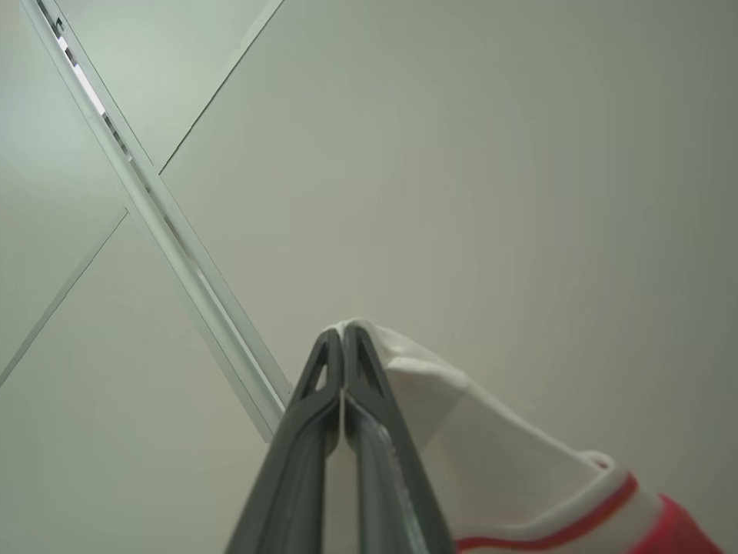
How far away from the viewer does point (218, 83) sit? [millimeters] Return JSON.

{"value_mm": 486}

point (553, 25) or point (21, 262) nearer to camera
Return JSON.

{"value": "point (553, 25)"}

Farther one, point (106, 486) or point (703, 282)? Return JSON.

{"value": "point (106, 486)"}

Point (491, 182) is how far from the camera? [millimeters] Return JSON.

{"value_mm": 399}

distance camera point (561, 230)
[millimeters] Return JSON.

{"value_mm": 377}

